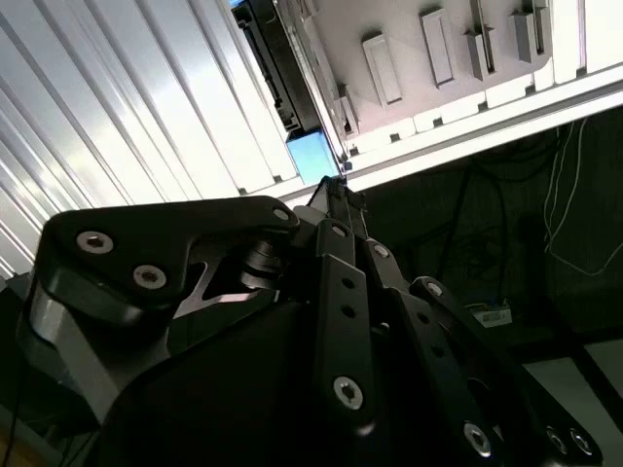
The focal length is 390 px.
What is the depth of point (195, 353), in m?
0.067
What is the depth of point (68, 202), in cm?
41.2
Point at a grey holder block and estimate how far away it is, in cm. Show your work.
Pixel: (375, 48)
Edges: (372, 37), (393, 103)
Apparent span = sqrt((393 - 372)^2 + (103 - 37)^2) = 69 px
True span ≈ 5.4 cm
Distance = focal length * true span / apparent span = 390 * 5.4 / 69 = 30.5 cm
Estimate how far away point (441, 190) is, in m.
1.269
